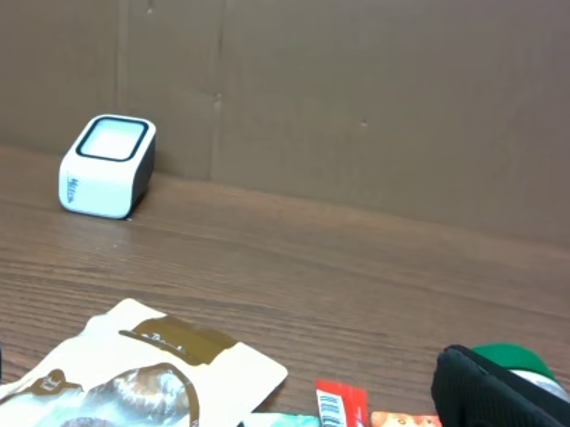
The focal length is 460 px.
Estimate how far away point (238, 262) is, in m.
0.467
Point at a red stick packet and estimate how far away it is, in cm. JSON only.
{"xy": [339, 398], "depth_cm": 27.8}
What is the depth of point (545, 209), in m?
0.549
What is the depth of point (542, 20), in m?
0.478
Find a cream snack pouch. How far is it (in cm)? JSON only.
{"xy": [146, 385], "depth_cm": 28.3}
